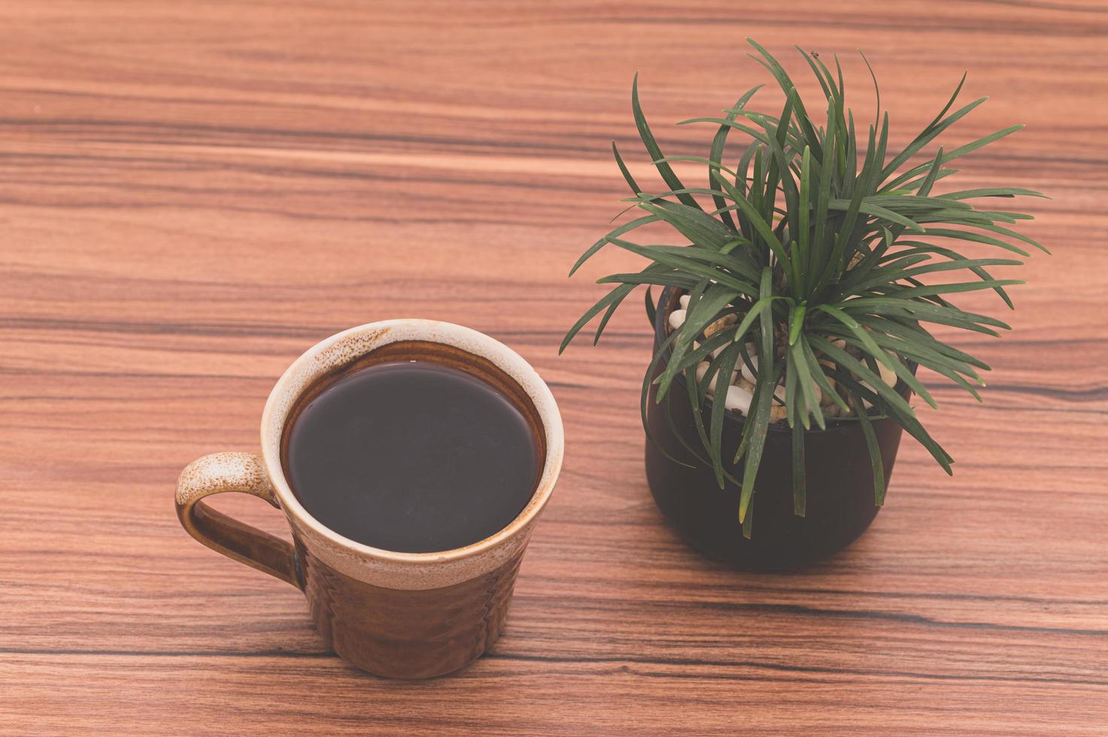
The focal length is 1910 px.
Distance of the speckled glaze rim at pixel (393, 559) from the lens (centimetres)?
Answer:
About 50.8 centimetres from the camera.
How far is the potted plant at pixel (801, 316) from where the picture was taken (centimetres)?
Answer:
52.0 centimetres from the camera.
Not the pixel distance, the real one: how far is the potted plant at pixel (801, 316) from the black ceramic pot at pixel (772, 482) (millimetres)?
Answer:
About 65 millimetres.
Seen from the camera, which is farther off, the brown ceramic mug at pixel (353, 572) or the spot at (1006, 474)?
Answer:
The spot at (1006, 474) is more distant.
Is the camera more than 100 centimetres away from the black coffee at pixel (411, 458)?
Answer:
No
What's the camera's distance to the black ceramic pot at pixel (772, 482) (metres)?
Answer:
0.564 metres.
